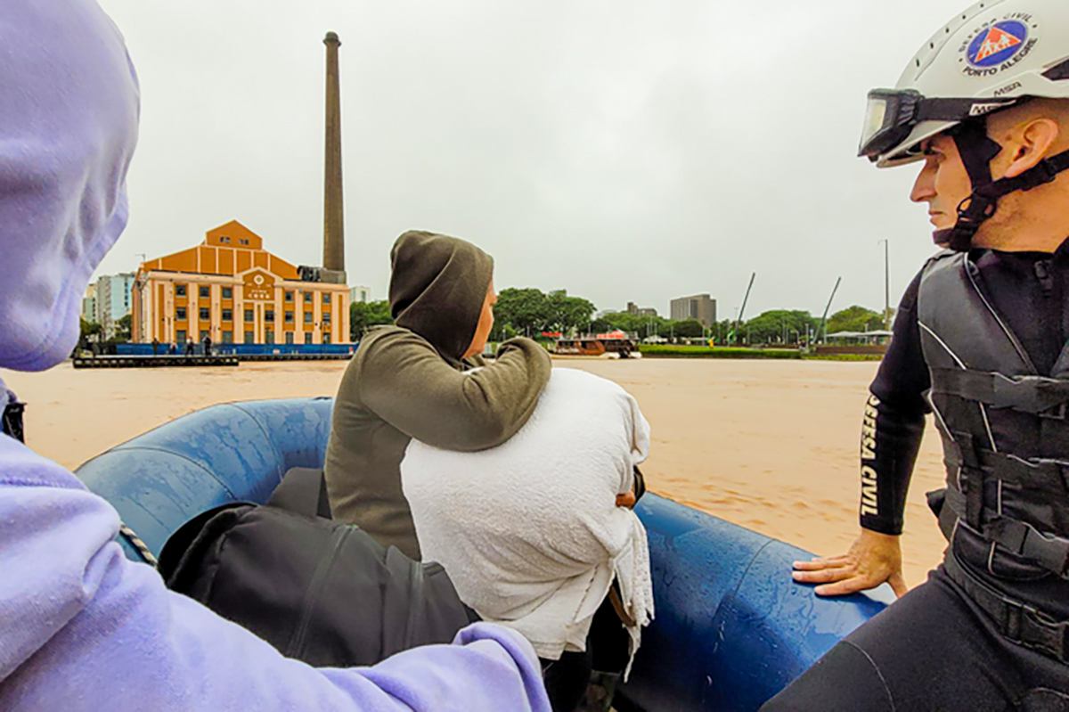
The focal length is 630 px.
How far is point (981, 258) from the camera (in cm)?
128.2
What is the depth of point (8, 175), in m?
0.789
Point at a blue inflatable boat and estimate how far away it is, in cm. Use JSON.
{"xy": [694, 552], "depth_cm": 149.1}
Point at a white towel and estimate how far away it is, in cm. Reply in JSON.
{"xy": [542, 514], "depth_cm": 115.4}
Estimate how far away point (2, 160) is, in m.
0.787
